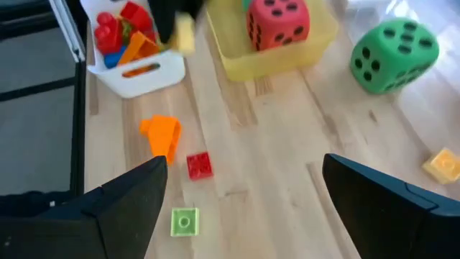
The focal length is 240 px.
If this image were a map with north pointing down, which of the yellow block @ (441, 165) or the red die @ (277, 17) would lie further north?
the yellow block
Compared with the red die @ (277, 17), which side edge of the frame is the green die @ (397, 50) closer to, right or left?
right
Suppose the orange block @ (162, 128) was accidentally set down in the yellow block @ (441, 165)'s spot. To return it, should it go right or left in this view?
left
Which side of the yellow block @ (441, 165), right or left as the camera sees it, would you poke so that it slides farther from the orange block @ (162, 128)?
left
Suppose a hand presses on the camera-view left side of the green die @ (397, 50) and shoves it sideways; will the green die @ (397, 50) go away from the gripper or toward the gripper?
away from the gripper
With y pointing up, when moving the mouse from the yellow block @ (441, 165) to the green die @ (397, 50), is the vertical offset positive or negative?
positive
